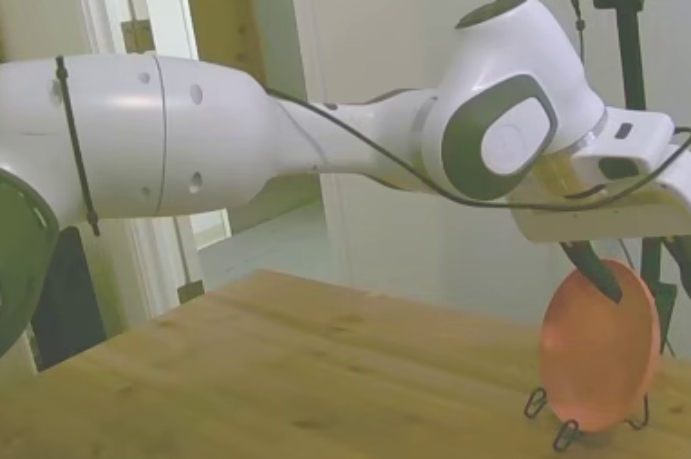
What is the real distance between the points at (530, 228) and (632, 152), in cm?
17.1
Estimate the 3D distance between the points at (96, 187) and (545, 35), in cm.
36.4
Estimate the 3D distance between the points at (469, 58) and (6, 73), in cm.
33.5
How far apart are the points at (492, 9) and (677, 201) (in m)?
0.225
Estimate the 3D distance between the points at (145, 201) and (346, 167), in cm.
22.4
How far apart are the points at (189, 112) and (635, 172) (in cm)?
36.6
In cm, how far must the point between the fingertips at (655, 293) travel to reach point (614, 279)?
4.4
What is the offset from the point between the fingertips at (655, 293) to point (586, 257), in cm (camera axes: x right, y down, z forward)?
-6.8, -3.6, 0.5
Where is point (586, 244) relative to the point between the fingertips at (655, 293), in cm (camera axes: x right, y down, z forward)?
-6.9, -4.9, 0.2
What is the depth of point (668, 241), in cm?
64.3
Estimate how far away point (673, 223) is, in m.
0.615
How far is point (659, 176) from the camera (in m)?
0.581
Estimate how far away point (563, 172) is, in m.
0.615
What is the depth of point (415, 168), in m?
0.592
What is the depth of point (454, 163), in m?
0.545
